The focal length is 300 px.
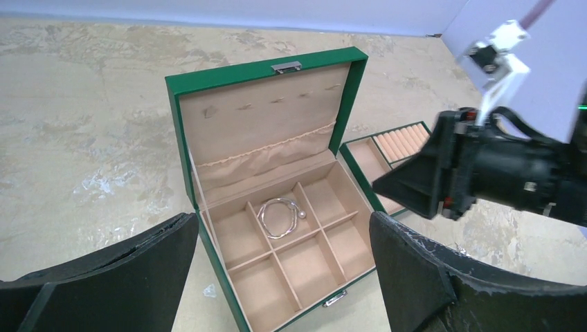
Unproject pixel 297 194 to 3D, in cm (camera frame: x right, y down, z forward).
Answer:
(0.0, 4.0, 45.8)

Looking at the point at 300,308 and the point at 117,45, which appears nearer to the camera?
the point at 300,308

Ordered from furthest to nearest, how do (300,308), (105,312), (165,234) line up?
(300,308)
(165,234)
(105,312)

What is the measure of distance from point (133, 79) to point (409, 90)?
1.935 ft

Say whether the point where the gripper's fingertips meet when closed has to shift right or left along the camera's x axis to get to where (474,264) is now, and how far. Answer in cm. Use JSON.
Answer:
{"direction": "right", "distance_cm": 5.7}

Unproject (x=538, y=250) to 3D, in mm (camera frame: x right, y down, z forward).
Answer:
(470, 159, 575)

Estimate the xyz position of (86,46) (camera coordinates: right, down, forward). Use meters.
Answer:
(-0.371, -0.215, 0.517)

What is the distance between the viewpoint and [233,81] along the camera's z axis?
278 millimetres

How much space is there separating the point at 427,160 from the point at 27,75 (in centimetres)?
58.8

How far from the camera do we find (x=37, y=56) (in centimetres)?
48.0

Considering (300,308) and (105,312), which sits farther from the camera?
(300,308)

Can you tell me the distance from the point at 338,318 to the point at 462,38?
0.851 m

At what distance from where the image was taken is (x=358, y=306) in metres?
0.426

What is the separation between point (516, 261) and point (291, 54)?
608 mm

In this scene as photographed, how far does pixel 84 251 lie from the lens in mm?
365

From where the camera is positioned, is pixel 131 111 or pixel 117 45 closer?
pixel 131 111

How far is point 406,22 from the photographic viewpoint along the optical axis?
83.0cm

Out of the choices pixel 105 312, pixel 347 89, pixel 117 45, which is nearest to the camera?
pixel 105 312

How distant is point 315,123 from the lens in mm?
414

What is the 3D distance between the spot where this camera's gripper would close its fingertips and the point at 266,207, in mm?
310

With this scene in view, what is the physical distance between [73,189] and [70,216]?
0.038 meters

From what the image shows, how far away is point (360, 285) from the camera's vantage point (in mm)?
442

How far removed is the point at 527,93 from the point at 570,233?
0.335m

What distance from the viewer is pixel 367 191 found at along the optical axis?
1.707 ft

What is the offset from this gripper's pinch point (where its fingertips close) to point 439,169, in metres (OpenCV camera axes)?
(0.133, -0.024, 0.114)

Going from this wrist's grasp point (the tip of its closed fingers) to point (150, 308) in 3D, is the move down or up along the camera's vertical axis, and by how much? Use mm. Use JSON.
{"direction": "down", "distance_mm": 23}

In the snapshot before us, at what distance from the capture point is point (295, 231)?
44.8 cm
